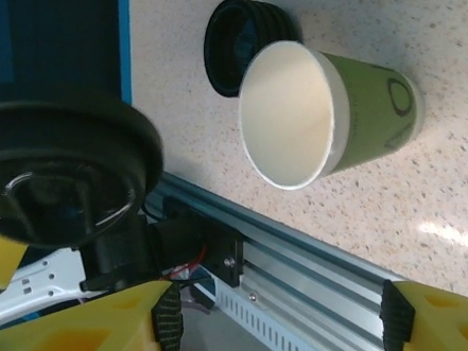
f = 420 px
What is the full left/right, up/down, forward/back move of the jaws toward the held lid? Measure in mm.
Move 82mm to the left, 3mm up and 59mm forward.
Estimate how much forward motion is left before the fingertips draw level with the cup. Measure in mm.
Close to 135mm.
Would the tool's pointing direction hit within 15mm of the cup? Answer yes or no.
No.
